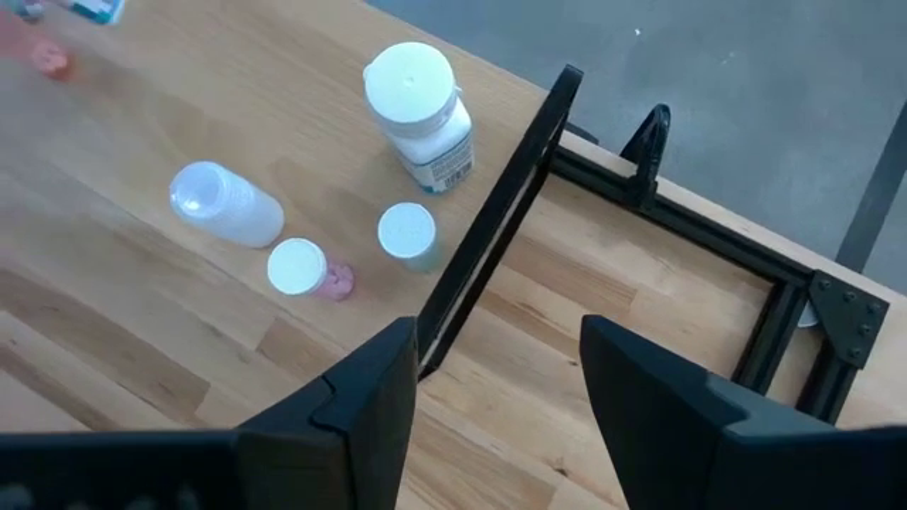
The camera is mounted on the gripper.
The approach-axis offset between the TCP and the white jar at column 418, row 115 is 111 mm.
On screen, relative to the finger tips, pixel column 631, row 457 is lower.
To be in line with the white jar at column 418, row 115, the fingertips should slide 30 mm left.
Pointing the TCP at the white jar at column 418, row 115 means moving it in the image up.
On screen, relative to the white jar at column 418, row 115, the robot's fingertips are lower.
